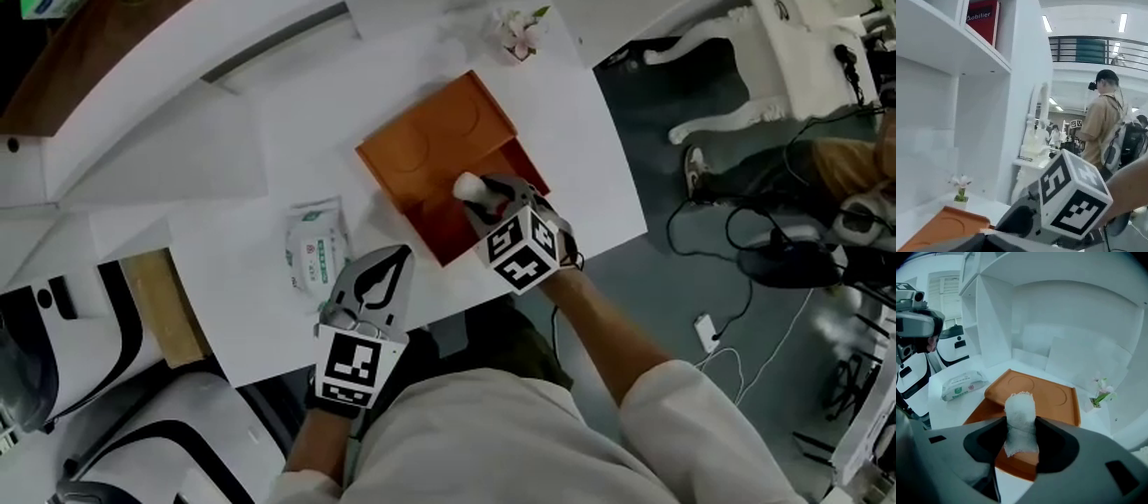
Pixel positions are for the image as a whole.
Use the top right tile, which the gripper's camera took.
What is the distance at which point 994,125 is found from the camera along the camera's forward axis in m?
0.567

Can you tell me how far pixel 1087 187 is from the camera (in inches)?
5.75

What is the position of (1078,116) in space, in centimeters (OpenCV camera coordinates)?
(169.8, -31.7, 466.9)

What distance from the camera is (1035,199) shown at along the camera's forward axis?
0.213m

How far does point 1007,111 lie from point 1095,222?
1.513ft

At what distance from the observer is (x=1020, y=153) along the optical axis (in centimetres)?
145.9

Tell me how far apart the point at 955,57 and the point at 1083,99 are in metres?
4.353

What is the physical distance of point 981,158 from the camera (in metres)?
0.583

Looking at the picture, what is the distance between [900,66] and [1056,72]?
4.129 m

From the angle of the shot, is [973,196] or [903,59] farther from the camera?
[973,196]

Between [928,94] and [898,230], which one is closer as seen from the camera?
[898,230]

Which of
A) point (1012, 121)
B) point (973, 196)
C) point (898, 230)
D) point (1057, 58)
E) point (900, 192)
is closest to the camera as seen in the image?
point (898, 230)

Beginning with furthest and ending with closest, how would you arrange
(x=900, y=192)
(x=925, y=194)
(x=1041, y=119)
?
(x=1041, y=119), (x=925, y=194), (x=900, y=192)

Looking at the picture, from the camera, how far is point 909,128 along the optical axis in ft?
1.392

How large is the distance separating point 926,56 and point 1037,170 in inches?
45.61

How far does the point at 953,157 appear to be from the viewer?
58.6 cm

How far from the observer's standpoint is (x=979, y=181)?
1.921 ft

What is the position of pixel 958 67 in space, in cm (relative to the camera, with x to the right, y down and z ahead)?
(-21.1, -21.4, 49.9)

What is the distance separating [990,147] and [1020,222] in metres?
0.367

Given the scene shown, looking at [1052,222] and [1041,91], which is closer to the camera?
[1052,222]

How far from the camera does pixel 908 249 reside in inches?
6.52

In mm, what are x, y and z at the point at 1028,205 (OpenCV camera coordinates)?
(15, 129, 228)

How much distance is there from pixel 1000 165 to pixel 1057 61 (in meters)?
4.235
